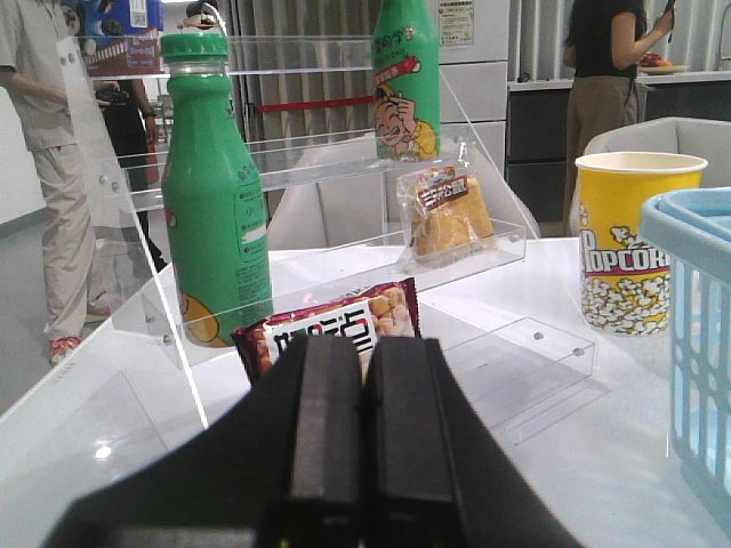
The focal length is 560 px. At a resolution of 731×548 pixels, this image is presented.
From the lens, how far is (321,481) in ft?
0.24

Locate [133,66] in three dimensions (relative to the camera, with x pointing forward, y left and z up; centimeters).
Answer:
(41.2, 17.1, 13.3)

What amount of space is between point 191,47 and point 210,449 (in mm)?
309

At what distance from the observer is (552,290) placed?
71.2 cm

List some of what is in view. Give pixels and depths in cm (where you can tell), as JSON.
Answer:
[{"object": "green bottle", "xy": [216, 194], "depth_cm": 35.5}, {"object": "maroon-edged cracker bag", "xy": [332, 330]}, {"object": "bread", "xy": [447, 212], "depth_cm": 50.3}, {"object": "popcorn cup", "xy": [632, 246]}]

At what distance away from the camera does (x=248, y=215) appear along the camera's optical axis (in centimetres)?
36.9

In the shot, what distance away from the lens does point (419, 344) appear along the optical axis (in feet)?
0.36

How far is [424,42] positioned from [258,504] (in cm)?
50.6

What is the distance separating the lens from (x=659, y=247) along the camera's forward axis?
1.079 ft

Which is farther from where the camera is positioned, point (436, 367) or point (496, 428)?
point (496, 428)

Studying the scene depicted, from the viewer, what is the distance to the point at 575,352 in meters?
0.55

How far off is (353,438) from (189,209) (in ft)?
0.98

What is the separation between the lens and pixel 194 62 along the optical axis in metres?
0.34

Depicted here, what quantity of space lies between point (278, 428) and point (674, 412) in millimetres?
386

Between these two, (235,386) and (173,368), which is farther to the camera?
(173,368)

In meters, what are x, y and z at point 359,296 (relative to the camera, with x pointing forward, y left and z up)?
(0.399, 0.005, -0.034)

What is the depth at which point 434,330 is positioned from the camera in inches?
24.54

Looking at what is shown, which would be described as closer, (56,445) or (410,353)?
(410,353)
